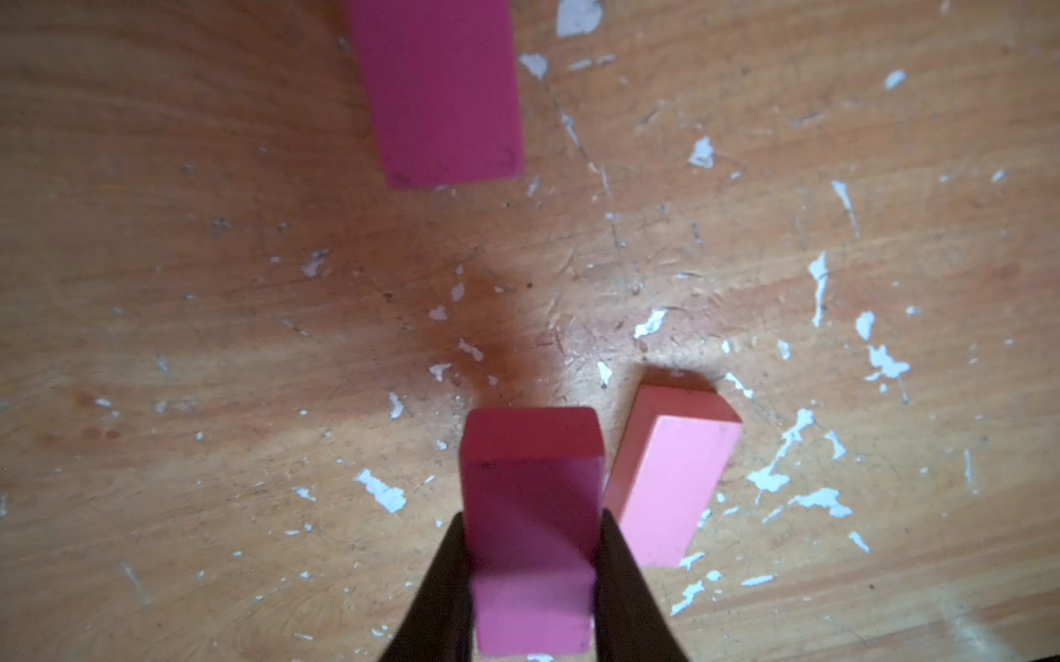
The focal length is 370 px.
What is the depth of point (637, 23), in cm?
8.1
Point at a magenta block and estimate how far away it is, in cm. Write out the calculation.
Position in the image: (531, 453)
Endpoints: (465, 533), (599, 530)
Span in the image = √((599 − 465)² + (533 − 530)²) = 134 px
Actual span ≈ 2.8 cm
Distance = focal length × actual span / span in the image = 370 × 2.8 / 134 = 7.7 cm
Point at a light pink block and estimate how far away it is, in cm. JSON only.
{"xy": [682, 428], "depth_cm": 10.7}
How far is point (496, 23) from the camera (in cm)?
6.7
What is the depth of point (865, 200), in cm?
10.3
